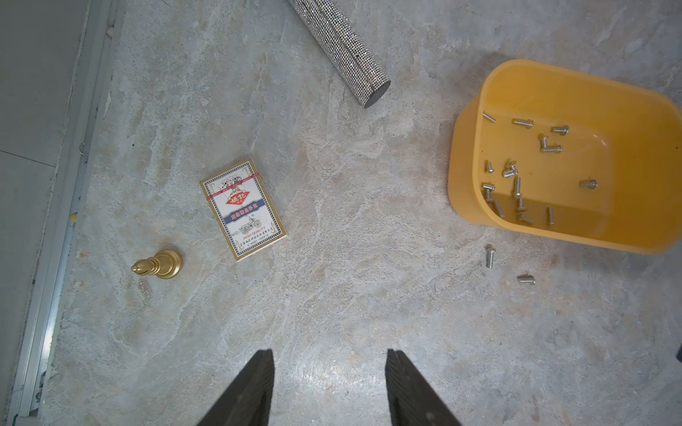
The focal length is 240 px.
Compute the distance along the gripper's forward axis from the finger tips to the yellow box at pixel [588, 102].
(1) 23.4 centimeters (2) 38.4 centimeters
(1)
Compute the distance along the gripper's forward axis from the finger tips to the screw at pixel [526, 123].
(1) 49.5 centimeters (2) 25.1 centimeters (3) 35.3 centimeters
(2)
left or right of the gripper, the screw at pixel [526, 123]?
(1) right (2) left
(1)
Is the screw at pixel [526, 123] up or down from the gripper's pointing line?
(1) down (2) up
(2)
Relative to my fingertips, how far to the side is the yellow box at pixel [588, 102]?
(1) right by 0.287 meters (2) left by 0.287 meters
(1)
